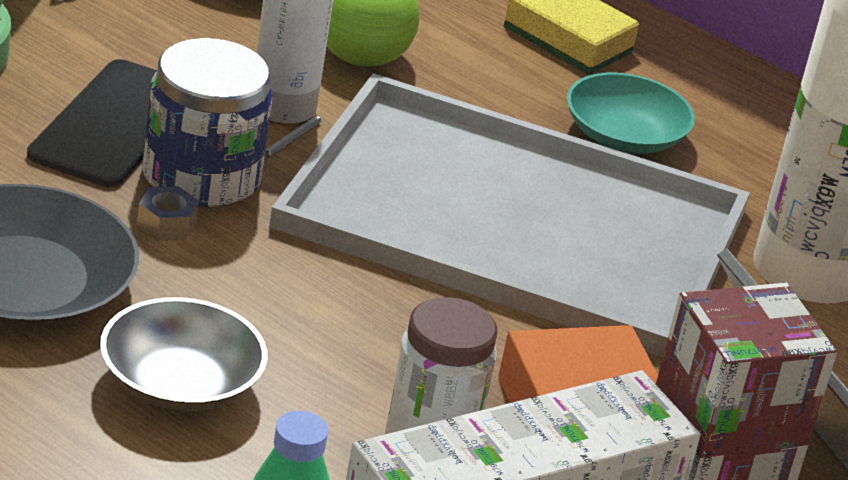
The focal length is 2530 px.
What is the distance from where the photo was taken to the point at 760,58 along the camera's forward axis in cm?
217.6

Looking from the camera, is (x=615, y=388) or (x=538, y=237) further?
(x=538, y=237)

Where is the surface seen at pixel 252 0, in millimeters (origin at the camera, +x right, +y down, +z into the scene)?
(-144, -201, 2126)

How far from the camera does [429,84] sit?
6.758 ft

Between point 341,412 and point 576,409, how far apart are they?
0.262 metres

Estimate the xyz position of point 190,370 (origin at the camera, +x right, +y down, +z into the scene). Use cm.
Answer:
(-15.7, 8.8, 170.7)

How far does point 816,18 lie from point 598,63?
18.9cm

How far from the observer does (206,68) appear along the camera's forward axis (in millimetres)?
1843

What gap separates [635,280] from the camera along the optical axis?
1.874m

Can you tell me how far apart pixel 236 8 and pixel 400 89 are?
0.600 feet

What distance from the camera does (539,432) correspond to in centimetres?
146.2

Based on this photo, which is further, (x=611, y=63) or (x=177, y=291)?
(x=611, y=63)

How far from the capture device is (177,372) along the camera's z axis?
5.589 feet

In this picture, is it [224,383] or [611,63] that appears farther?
[611,63]

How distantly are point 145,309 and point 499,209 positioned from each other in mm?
327

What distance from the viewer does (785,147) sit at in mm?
1863

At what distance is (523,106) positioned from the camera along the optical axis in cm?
205.4
